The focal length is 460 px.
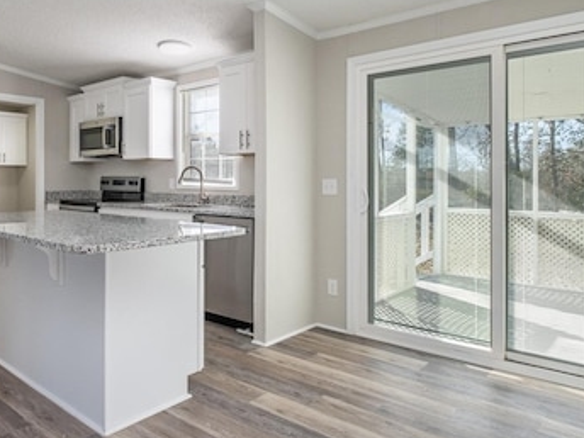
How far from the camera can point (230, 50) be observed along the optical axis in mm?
4129

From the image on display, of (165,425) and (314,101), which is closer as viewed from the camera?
(165,425)

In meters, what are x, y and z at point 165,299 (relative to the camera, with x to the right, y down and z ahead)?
(-0.64, 0.40, 2.22)

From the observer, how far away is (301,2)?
10.1ft

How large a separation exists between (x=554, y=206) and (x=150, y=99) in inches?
138

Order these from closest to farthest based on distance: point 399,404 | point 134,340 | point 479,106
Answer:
point 134,340 → point 399,404 → point 479,106

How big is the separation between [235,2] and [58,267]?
213cm

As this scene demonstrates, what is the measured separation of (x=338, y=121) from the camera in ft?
11.9

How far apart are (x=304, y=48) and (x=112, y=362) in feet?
8.80

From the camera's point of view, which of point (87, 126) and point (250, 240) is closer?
point (250, 240)

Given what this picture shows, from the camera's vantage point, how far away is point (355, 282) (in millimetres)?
3657

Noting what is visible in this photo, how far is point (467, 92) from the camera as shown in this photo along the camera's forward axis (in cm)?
327

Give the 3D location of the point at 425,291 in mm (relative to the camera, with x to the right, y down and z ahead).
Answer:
(885, 489, 3543)

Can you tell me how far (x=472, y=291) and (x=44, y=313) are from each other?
8.83 feet

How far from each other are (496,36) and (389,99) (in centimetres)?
75

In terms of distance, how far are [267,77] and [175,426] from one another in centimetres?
221

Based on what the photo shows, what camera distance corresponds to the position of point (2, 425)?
1919 mm

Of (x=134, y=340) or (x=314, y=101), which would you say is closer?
(x=134, y=340)

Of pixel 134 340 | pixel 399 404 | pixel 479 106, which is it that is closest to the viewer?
pixel 134 340

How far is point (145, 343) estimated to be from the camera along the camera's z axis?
213 centimetres

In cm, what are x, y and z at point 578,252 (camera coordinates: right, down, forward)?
(159, 17, 308)

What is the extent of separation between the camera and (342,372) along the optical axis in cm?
293

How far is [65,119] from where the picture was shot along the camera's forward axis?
5.19 m
